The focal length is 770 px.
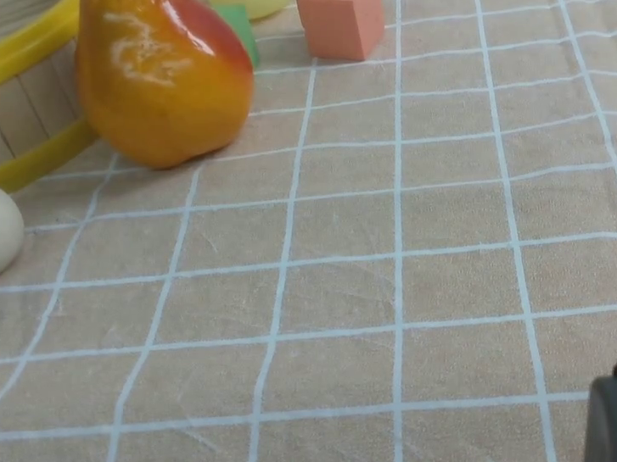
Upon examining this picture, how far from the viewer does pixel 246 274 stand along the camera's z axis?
0.327 metres

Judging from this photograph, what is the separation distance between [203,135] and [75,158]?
82 mm

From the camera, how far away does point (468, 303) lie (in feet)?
0.949

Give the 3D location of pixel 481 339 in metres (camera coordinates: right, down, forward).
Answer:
(0.063, 0.040, 0.274)

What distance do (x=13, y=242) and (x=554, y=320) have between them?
0.775ft

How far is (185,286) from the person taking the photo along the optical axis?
0.330 meters

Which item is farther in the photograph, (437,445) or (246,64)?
(246,64)

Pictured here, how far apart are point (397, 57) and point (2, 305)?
242 mm

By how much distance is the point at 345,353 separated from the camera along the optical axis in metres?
0.284

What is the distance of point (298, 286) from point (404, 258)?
4.5 cm

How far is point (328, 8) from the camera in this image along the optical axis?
43.3 centimetres

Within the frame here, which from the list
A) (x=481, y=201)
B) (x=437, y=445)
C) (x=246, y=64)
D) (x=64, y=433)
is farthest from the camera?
(x=246, y=64)

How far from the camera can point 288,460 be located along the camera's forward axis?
0.838 feet

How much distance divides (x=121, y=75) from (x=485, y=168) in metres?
0.169

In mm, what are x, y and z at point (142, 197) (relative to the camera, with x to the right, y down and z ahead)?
(-79, -16, 384)

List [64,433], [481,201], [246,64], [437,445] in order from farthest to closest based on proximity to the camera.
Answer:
[246,64] > [481,201] > [64,433] > [437,445]

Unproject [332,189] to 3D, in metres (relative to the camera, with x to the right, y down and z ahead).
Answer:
(0.011, -0.019, 0.360)

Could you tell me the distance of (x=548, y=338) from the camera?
0.880 ft

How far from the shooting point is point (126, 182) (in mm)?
396

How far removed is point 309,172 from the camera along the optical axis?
0.374m

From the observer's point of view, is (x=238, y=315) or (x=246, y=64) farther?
(x=246, y=64)

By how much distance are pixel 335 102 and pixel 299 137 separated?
0.035m

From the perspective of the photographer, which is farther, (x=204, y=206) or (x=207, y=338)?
(x=204, y=206)
